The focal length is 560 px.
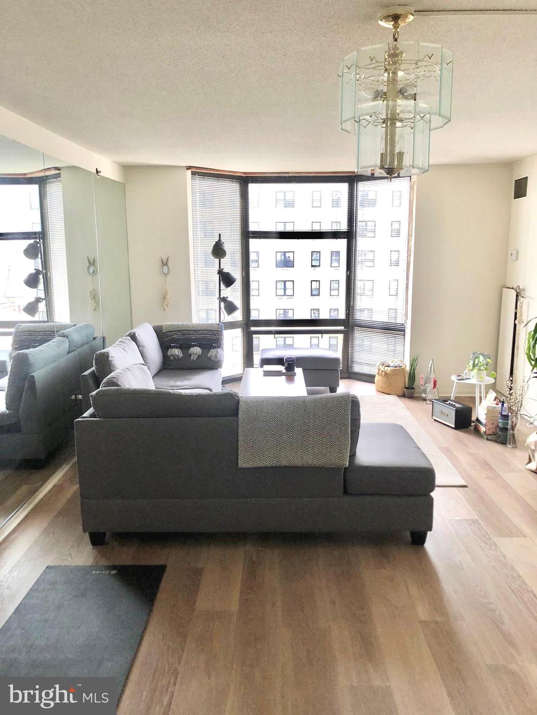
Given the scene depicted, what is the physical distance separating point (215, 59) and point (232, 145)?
7.07ft

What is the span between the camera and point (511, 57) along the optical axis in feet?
8.39

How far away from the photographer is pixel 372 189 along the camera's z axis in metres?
6.41

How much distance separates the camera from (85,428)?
116 inches

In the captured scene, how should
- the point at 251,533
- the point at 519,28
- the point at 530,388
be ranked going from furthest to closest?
the point at 530,388
the point at 251,533
the point at 519,28

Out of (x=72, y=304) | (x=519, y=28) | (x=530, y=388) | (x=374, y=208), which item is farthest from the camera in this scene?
(x=374, y=208)

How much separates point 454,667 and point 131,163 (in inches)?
208

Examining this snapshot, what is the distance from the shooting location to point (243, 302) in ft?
22.3

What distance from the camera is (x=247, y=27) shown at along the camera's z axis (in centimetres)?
221

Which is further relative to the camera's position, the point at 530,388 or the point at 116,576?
the point at 530,388

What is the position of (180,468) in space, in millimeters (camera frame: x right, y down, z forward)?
(-466, 587, 2953)

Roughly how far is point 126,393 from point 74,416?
6.66 ft

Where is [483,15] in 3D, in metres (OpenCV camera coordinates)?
(0.81, -1.29, 2.11)

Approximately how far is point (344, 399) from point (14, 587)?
186cm

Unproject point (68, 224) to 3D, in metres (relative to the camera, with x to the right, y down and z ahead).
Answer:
(-1.56, -1.04, 4.34)

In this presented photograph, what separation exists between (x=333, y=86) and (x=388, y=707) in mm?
2920

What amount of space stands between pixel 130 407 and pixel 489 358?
3.62 m

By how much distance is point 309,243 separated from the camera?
262 inches

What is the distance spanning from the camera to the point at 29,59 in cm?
259

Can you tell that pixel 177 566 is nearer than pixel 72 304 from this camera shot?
Yes

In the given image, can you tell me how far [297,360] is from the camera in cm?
599

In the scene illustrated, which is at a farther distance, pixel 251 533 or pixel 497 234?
pixel 497 234

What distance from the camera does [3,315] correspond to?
128 inches
